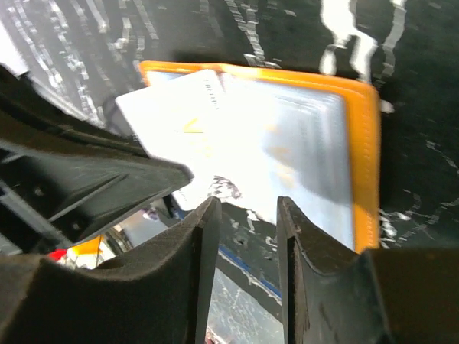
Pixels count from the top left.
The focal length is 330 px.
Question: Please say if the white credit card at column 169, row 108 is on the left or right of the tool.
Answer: Left

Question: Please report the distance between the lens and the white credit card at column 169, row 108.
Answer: 18.0 cm

